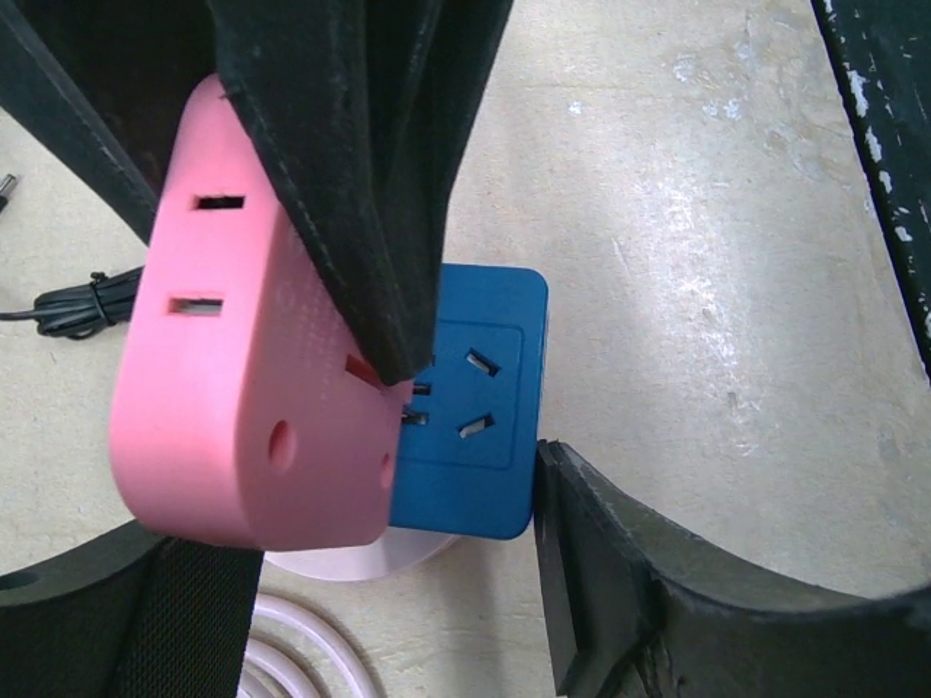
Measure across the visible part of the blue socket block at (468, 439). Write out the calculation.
Physical size ≈ 5.7 cm
Opposite edges: (459, 533), (485, 267)
Apparent size = √((485 - 459)² + (533 - 267)²) = 267 px
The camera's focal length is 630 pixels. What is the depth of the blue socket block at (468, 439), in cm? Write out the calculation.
Distance = focal length · physical size / apparent size = 630 · 5.7 / 267 = 13.4 cm
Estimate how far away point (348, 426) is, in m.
0.091
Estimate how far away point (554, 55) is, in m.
0.250
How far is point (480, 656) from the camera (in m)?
0.202
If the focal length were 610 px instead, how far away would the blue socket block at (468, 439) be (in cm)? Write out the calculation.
Distance = focal length · physical size / apparent size = 610 · 5.7 / 267 = 13.0 cm
